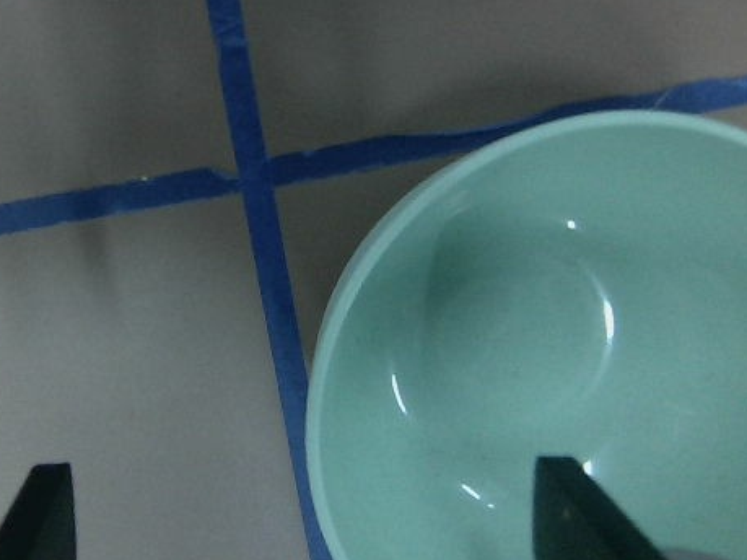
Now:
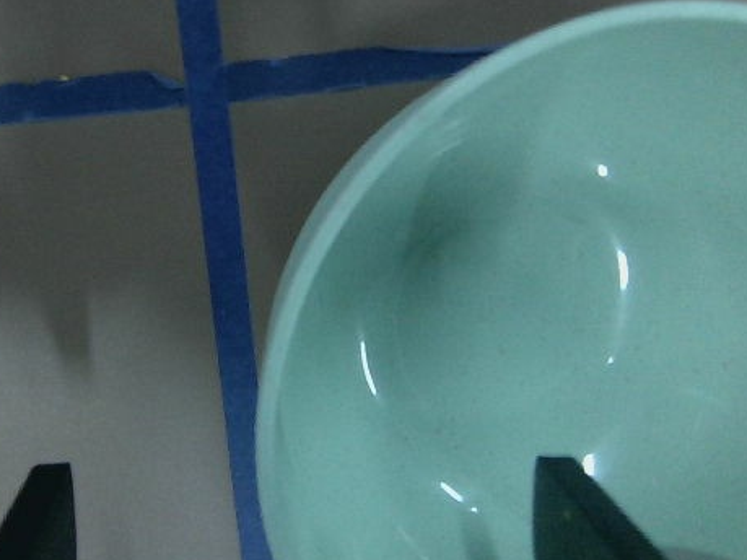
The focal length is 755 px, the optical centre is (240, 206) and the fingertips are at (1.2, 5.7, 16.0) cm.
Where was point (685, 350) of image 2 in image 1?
[666, 370]
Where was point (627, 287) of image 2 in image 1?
[613, 319]
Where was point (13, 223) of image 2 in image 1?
[104, 293]
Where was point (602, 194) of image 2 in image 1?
[586, 246]
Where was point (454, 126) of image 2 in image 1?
[457, 197]
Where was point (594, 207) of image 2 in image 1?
[580, 256]
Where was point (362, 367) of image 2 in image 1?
[394, 391]
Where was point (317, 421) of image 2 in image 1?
[355, 439]
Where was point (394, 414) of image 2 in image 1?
[424, 429]
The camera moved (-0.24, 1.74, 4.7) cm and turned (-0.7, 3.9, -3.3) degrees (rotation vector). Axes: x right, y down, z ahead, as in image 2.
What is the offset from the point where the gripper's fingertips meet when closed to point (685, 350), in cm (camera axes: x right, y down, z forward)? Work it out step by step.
Same point in image 1: (666, 370)
Lens distortion: small
With the camera's turn undone = (666, 370) rotated by (0.7, -3.9, 3.3) degrees = (590, 377)
Shift in x = 590 - 685 = -95 px
Pixels from centre = 590 - 240 = 350 px
Depth = (focal length * move right - pixels from centre * move ahead) / shift = (755 * (-0.24) - 350 * 4.7) / (-95) = (-181.2 - 1645) / (-95) = -1826.2 / (-95) = 19.2 cm
Right of the camera = (x - centre x) * depth / focal length = (685 - 240) * 19.2 / 755 = 11.3 cm
Down from the camera = (y - centre y) * depth / focal length = (350 - 206) * 19.2 / 755 = 3.7 cm
From the fingertips = (right, down, depth) - fingertips = (11.3, 3.7, 19.2) - (1.2, 5.7, 16.0) = (10.1, -2.0, 3.2) cm
Is that point where the fingertips would close? no
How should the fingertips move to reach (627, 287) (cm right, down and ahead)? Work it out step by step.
Same point in image 1: (613, 319)
Lens distortion: small
With the camera's turn undone = (613, 319) rotated by (0.7, -3.9, 3.3) degrees = (544, 325)
Shift in x = 544 - 627 = -83 px
Pixels from centre = 544 - 240 = 304 px
Depth = (focal length * move right - pixels from centre * move ahead) / shift = (755 * (-0.24) - 304 * 4.7) / (-83) = (-181.2 - 1428.8) / (-83) = -1610 / (-83) = 19.4 cm
Right of the camera = (x - centre x) * depth / focal length = (627 - 240) * 19.4 / 755 = 9.9 cm
Down from the camera = (y - centre y) * depth / focal length = (287 - 206) * 19.4 / 755 = 2.1 cm
From the fingertips = (right, down, depth) - fingertips = (9.9, 2.1, 19.4) - (1.2, 5.7, 16.0) = (8.7, -3.6, 3.4) cm
Is that point where the fingertips would close? no
